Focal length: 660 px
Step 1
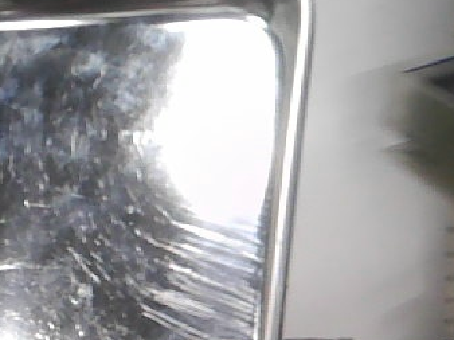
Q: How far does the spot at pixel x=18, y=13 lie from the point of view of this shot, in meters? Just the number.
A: 0.203
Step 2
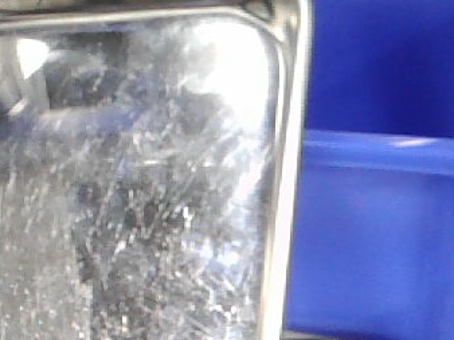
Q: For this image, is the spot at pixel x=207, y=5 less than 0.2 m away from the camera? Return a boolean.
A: true
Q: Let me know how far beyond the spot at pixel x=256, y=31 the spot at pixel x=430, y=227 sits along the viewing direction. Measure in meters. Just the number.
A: 0.200
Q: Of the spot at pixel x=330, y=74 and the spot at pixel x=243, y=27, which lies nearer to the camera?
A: spot at pixel x=243, y=27
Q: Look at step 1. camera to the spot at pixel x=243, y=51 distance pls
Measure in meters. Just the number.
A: 0.183
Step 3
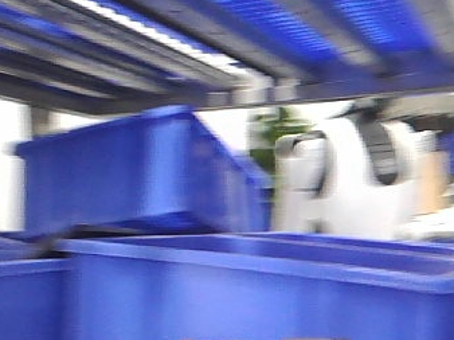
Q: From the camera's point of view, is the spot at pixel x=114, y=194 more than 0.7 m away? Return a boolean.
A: true
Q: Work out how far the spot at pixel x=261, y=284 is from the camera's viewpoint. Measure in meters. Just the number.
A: 0.682
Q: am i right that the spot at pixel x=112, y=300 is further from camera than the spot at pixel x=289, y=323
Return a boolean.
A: true
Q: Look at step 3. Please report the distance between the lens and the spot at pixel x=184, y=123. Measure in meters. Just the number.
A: 1.002
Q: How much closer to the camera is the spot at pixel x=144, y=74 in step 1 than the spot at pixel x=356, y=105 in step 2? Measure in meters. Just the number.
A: 0.559
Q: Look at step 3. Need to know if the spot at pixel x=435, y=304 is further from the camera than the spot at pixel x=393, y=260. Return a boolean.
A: false
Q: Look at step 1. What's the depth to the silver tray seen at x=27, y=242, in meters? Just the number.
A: 0.189
